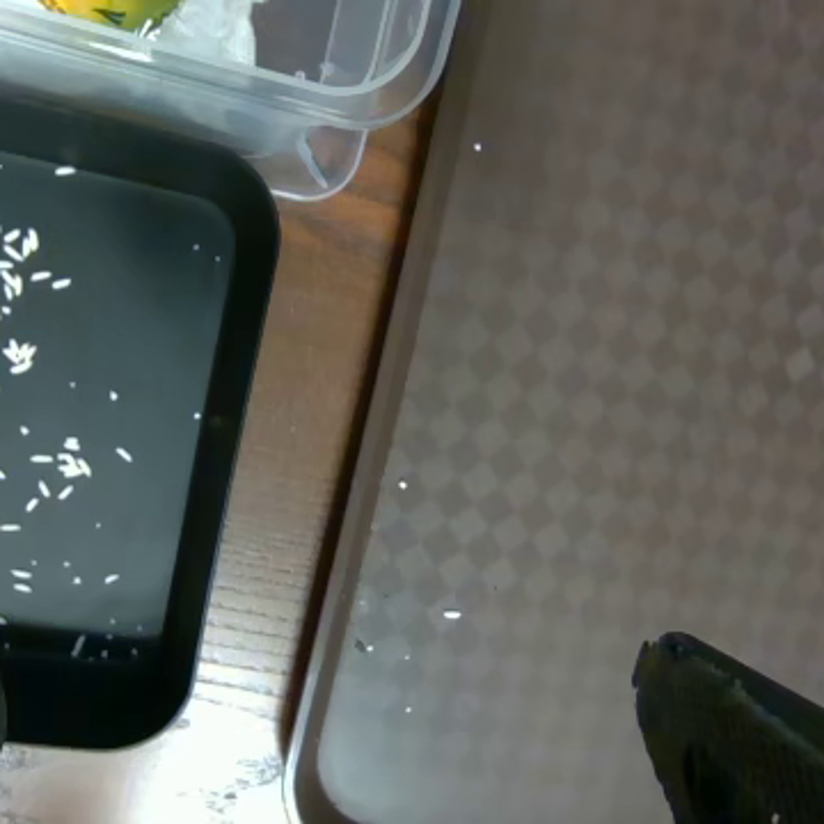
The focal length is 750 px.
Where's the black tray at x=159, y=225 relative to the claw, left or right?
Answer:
left
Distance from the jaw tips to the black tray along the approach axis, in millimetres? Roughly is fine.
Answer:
180 millimetres
